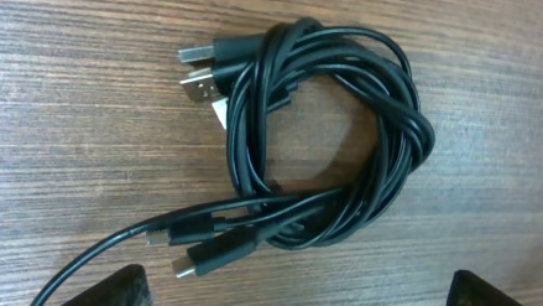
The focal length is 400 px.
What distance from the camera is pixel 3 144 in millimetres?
148

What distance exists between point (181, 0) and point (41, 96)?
61mm

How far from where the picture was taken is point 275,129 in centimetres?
17.3

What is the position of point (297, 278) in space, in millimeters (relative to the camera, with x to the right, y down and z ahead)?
(12, 57, 185)

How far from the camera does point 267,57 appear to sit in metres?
0.149

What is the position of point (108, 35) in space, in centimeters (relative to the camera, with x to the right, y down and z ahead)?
(-6.0, -4.3, 15.2)

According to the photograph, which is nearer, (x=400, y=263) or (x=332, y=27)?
(x=332, y=27)

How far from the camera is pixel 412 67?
18.6cm

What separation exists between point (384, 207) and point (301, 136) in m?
0.049

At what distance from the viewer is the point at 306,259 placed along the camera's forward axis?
0.607 feet

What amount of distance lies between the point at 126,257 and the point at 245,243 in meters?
0.049

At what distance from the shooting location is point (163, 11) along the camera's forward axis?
155 mm

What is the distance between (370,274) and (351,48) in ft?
0.357

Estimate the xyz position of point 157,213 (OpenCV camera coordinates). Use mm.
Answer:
(-45, 24, 165)

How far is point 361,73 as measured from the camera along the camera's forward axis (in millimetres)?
166

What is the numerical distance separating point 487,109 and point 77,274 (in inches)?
8.04

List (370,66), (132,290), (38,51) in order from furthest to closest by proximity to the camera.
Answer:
(370,66) → (38,51) → (132,290)

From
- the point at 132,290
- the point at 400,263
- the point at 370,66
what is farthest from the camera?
the point at 400,263

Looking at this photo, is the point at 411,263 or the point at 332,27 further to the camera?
the point at 411,263

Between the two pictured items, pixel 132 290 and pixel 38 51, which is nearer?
pixel 132 290

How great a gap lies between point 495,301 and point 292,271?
119 mm

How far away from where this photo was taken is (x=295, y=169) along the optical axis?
177 mm

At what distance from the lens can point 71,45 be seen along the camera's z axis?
0.489 feet
